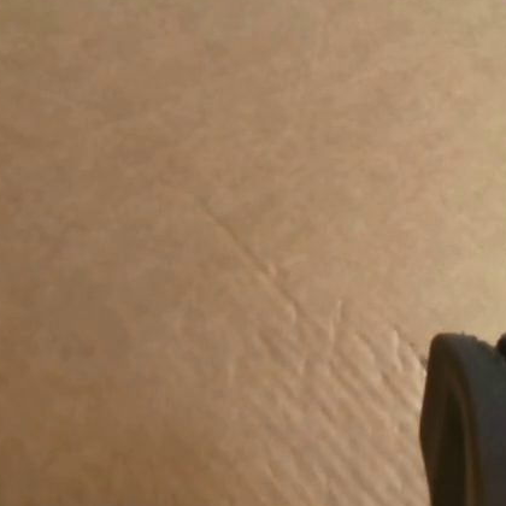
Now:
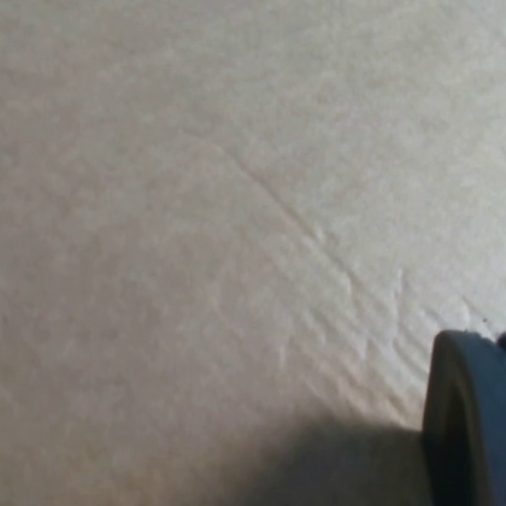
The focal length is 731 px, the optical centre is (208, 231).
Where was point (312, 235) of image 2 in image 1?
[265, 271]
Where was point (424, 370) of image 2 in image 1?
[354, 385]
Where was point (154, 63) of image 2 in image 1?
[139, 125]
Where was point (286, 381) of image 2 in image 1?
[233, 392]
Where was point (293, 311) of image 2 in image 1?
[243, 335]
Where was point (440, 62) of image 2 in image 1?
[392, 121]
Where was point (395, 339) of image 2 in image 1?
[331, 359]
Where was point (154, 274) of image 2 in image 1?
[128, 302]
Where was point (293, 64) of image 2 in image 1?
[259, 125]
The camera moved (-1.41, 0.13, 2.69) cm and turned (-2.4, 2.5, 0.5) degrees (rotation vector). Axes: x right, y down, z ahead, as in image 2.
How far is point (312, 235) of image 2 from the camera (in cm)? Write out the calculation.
Same point in image 1: (265, 271)
Lens distortion: small
Without the rotation = (265, 271) rotated by (2.4, -2.5, -0.5) degrees = (233, 240)
Parallax in x = 233 - 312 = -79 px
Pixels from centre = 233 - 208 = 25 px
Depth = (focal length × move right - pixels from centre × move ahead) / parallax = (731 × (-1.41) - 25 × 2.69) / (-79) = (-1030.71 - 67.25) / (-79) = -1097.96 / (-79) = 13.9 cm
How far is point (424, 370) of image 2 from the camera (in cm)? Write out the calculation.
Same point in image 1: (354, 385)
Lens distortion: small
Without the rotation = (354, 385) rotated by (2.4, -2.5, -0.5) degrees = (321, 351)
Parallax in x = 321 - 424 = -103 px
Pixels from centre = 321 - 208 = 113 px
Depth = (focal length × move right - pixels from centre × move ahead) / parallax = (731 × (-1.41) - 113 × 2.69) / (-103) = (-1030.71 - 303.97) / (-103) = -1334.68 / (-103) = 13.0 cm
